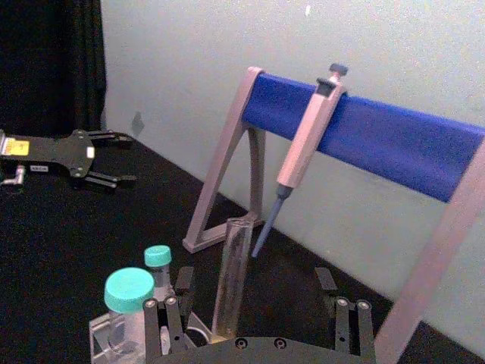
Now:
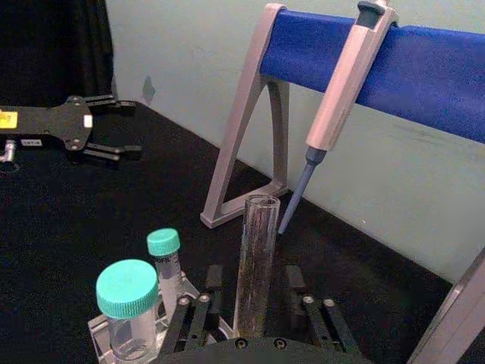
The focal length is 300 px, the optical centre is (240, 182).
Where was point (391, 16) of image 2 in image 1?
[341, 89]
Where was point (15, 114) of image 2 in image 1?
[27, 143]
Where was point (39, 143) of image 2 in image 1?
[46, 169]
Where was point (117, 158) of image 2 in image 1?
[115, 185]
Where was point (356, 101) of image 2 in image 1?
[317, 149]
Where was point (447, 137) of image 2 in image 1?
[392, 181]
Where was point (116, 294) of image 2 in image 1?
[122, 293]
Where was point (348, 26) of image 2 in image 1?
[310, 92]
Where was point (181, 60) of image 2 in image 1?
[171, 100]
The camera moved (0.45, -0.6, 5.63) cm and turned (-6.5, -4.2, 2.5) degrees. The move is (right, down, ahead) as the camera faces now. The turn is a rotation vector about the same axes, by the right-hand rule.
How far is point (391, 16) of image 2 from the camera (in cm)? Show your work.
In image 1: (341, 89)
Lens distortion: small
Corrected for the turn = (341, 89) rotated by (6.5, 4.2, -2.5) degrees = (366, 42)
Parallax in y = 42 - 16 = 26 px
Pixels from centre = 42 - 182 = -140 px
Depth = (focal length * move down - pixels from centre * move ahead) / parallax = (300 * (-0.6) - (-140) * 5.63) / 26 = (-180 - (-788.2)) / 26 = 608.2 / 26 = 23.4 cm
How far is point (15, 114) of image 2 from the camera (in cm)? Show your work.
In image 1: (27, 143)
Lens distortion: small
Corrected for the turn = (27, 143) rotated by (6.5, 4.2, -2.5) degrees = (53, 119)
Parallax in x = 53 - 15 = 38 px
Pixels from centre = 53 - 240 = -187 px
Depth = (focal length * move right - pixels from centre * move ahead) / parallax = (300 * 0.45 - (-187) * 5.63) / 38 = (135 - (-1052.81)) / 38 = 1187.81 / 38 = 31.3 cm
